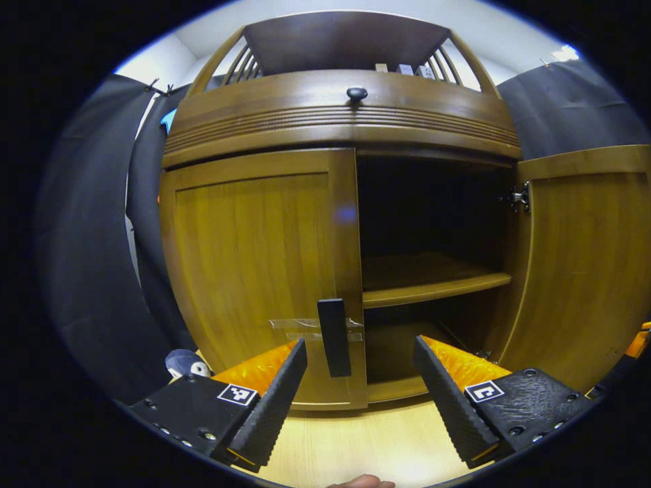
the black knob at (357, 93) distance from viewpoint: 196 mm.
the black knob at (357, 93) to the cabinet at (257, 257) straight line: 248 mm.
distance from camera to the black handle at (334, 337): 238 mm.
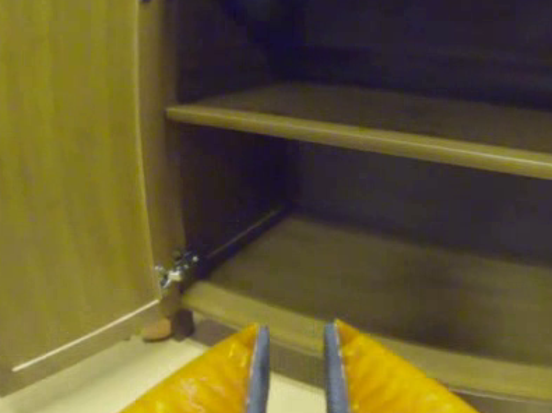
point (52, 394) distance from viewpoint: 450 mm.
point (227, 186) to point (477, 299) straight line: 354 mm.
distance from camera to point (447, 349): 436 mm.
